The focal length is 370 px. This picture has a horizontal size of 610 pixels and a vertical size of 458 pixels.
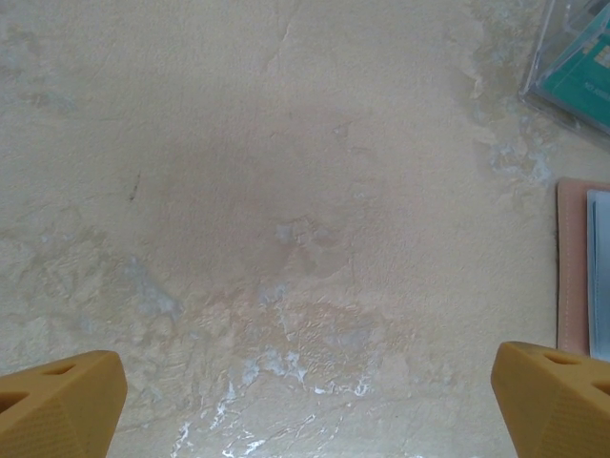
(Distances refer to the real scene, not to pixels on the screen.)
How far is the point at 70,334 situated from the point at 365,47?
8.07 inches

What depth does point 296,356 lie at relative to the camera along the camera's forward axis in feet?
0.583

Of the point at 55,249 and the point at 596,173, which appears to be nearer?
the point at 55,249

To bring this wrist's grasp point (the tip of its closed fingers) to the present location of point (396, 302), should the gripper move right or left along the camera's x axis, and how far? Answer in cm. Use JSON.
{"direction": "right", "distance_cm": 4.8}

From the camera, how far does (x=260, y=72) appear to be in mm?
191

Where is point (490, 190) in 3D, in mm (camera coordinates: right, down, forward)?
(108, -21, 210)

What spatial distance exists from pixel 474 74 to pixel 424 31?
0.039m

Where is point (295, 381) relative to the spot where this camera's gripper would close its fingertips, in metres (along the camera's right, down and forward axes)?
(-0.003, 0.039, 0.083)

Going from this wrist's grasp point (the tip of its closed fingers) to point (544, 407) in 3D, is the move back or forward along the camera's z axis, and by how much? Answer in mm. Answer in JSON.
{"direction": "back", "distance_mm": 19}

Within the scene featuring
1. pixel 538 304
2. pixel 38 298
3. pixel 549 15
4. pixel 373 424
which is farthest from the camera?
pixel 549 15

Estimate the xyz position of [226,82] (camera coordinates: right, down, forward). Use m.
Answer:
(-0.038, -0.073, 0.187)

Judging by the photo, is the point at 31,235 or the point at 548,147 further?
the point at 548,147

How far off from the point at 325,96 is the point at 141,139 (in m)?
0.095

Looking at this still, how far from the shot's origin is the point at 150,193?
173 mm

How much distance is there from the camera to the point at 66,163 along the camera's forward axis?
0.550ft

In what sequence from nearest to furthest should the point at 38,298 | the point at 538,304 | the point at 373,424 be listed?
the point at 38,298 → the point at 373,424 → the point at 538,304

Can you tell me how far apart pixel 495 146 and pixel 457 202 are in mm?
44

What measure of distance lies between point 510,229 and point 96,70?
0.760ft

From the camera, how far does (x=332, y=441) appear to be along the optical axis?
0.176m

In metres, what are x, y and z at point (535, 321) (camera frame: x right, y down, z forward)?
(0.131, 0.053, 0.206)

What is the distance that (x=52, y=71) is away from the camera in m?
0.171

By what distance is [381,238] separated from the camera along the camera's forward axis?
0.635 ft

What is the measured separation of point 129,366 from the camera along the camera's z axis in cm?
16.3

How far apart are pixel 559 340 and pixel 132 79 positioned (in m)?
0.265

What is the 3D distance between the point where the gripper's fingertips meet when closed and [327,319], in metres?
0.091

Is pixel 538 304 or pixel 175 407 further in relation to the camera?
pixel 538 304

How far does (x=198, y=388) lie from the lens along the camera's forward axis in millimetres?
167
